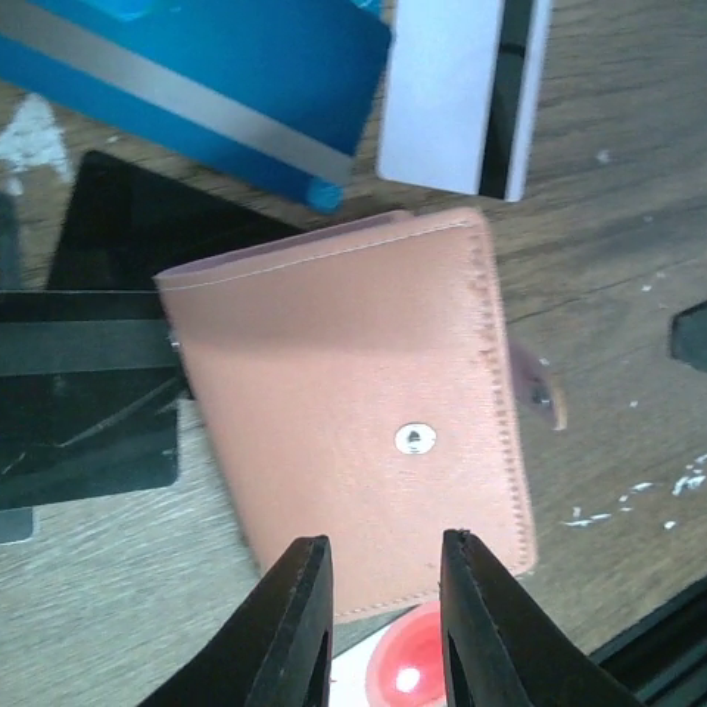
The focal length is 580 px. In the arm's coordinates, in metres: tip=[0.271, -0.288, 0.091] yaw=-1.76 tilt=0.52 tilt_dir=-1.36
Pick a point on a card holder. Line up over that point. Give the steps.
Card holder: at (343, 349)
Going straight down, the gripper lands at: (280, 451)
Offset right in the image ≈ 0.013 m
Offset up in the image ≈ 0.026 m
Image right, in the arm's axes = (cos(yaw), sin(yaw)) = (cos(-1.76), sin(-1.76)) = (-0.188, -0.982)
Image up, in the arm's axes = (-sin(yaw), cos(yaw)) = (0.982, -0.188)
Move = offset right · image right + offset up · image up = 0.013 · (-0.188, -0.982) + 0.026 · (0.982, -0.188) = (0.023, -0.018) m
New position = tip + move = (0.271, -0.288) + (0.023, -0.018) = (0.294, -0.306) m
Length of the move = √(0.023² + (-0.018)²) = 0.029 m
Lined up to begin with (within 0.02 m)? 0.029 ≥ 0.02, so no
